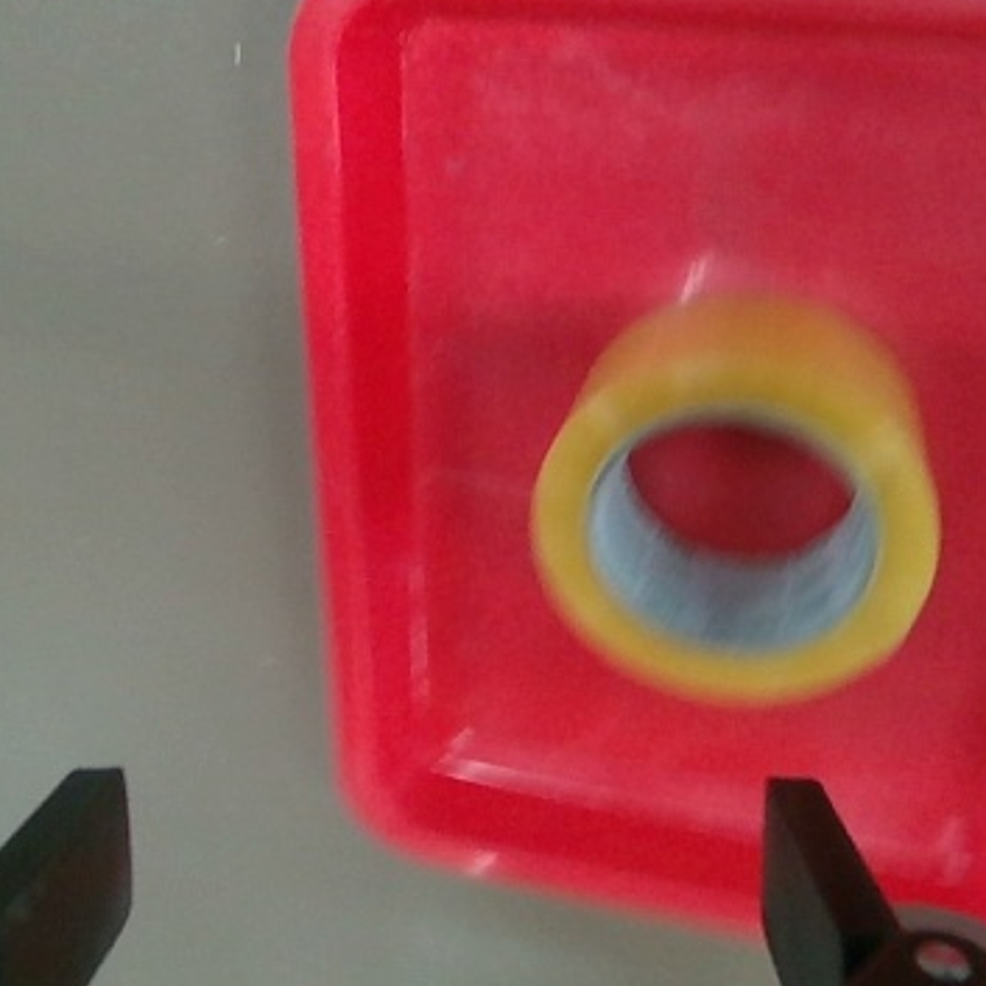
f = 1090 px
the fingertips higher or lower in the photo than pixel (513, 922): higher
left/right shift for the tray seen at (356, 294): left: 1.5 inches
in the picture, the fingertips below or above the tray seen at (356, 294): below
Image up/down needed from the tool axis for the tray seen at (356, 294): up
